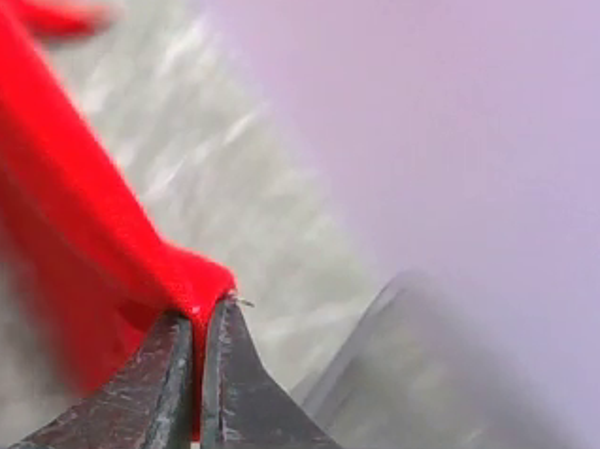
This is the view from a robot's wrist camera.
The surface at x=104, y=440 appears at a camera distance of 8 cm.
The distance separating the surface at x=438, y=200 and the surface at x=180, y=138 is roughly 26 cm.
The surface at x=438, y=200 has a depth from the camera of 72 cm.
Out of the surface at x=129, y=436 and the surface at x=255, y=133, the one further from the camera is the surface at x=255, y=133.
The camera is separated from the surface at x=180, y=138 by 74 cm.
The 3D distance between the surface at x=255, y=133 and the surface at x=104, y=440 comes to 74 cm.
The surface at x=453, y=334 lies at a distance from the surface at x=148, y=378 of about 70 cm.
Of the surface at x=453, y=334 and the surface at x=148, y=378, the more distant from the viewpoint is the surface at x=453, y=334.
